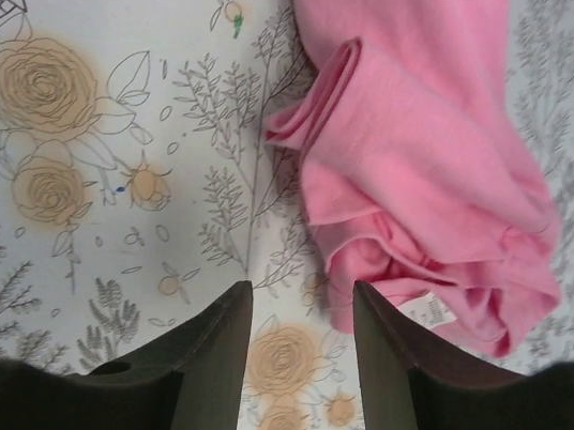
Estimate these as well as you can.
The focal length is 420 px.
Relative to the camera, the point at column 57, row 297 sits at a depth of 18.5 centimeters.
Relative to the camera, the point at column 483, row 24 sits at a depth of 19.3 centimeters.
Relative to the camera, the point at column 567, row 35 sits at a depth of 28.7 centimeters.
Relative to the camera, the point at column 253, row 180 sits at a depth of 21.3 centimeters.
